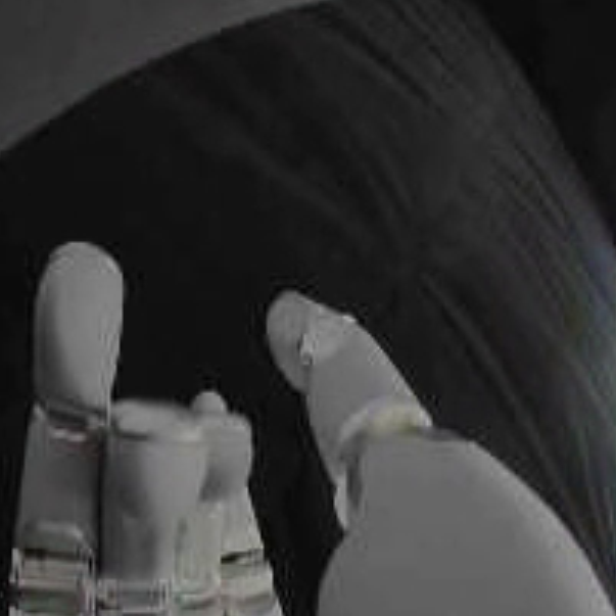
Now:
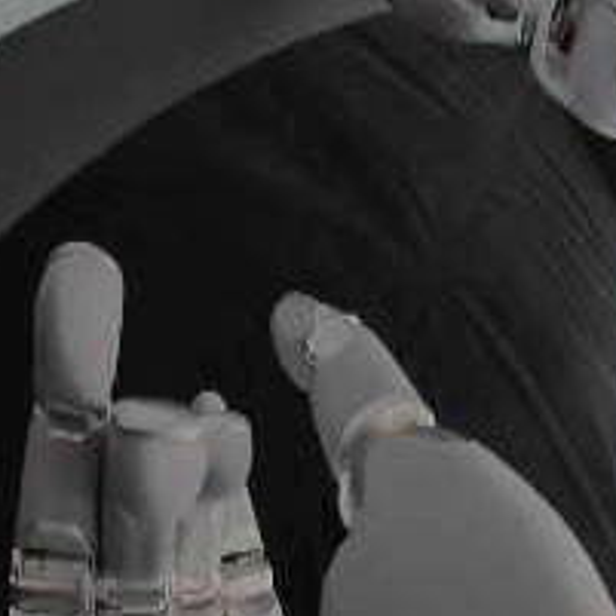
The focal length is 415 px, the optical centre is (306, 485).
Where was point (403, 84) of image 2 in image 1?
[381, 74]
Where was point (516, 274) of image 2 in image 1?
[491, 269]
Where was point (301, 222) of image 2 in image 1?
[270, 208]
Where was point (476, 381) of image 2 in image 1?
[447, 375]
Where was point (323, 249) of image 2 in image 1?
[292, 236]
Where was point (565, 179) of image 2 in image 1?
[544, 178]
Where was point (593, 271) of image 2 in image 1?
[569, 270]
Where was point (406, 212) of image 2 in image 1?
[379, 203]
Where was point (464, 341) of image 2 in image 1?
[435, 334]
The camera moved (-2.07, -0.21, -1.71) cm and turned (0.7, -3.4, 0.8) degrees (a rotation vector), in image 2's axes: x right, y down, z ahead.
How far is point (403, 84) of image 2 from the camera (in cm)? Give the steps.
Same point in image 1: (381, 74)
Lens distortion: too large to triangulate
Depth by eye: about 104.1 cm
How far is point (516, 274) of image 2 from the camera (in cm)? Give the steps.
Same point in image 1: (491, 269)
Lens distortion: too large to triangulate
Depth by eye: about 106.7 cm
